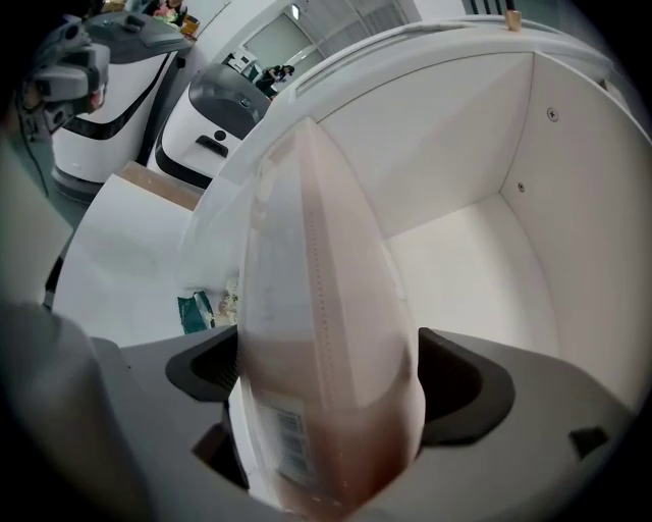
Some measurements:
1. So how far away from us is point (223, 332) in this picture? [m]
Roughly 0.085 m from the viewpoint.
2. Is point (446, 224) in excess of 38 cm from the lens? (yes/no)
no
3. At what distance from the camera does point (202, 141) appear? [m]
The camera is 0.456 m from point (202, 141).
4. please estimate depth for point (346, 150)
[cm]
Approximately 12.3 cm.
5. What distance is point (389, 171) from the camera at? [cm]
14.7 cm, roughly.
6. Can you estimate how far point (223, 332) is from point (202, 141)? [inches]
Around 32.2 in, point to point.
